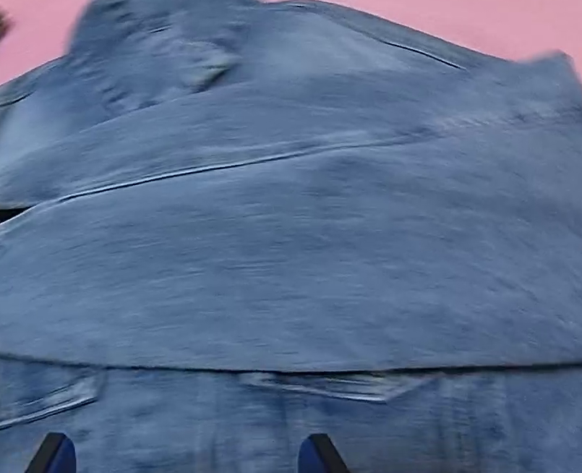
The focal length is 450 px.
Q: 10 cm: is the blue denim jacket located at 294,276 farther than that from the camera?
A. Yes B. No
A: A
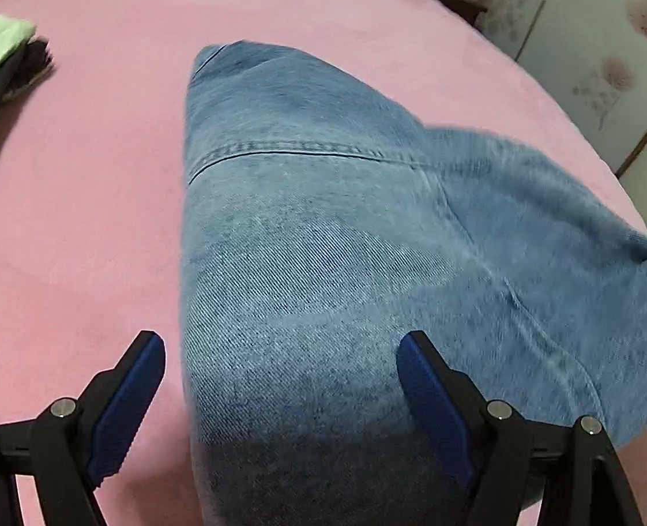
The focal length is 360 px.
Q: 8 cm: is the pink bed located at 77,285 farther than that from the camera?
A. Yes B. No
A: A
